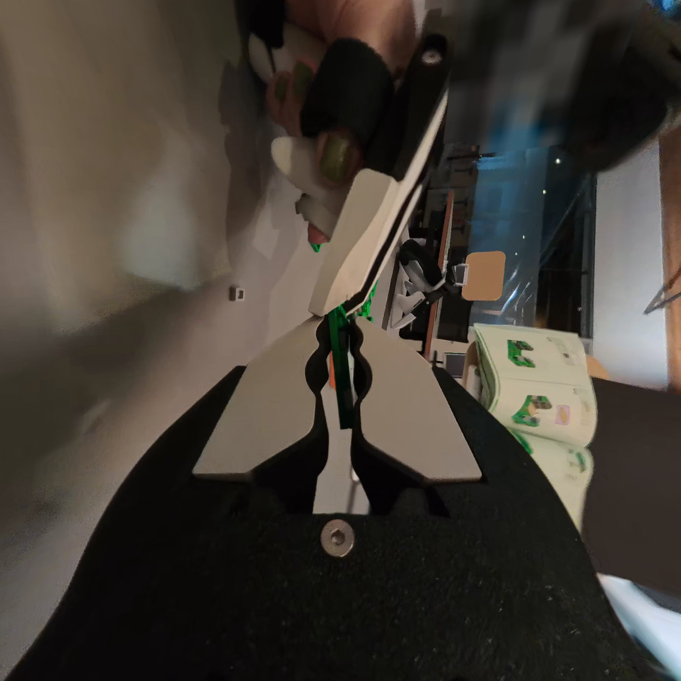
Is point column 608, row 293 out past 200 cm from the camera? Yes.
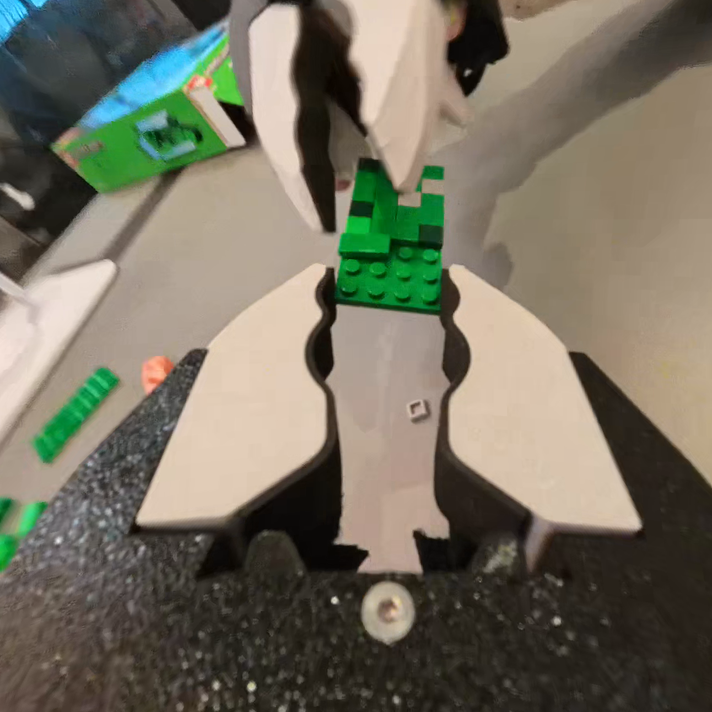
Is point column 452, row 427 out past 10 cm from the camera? No.
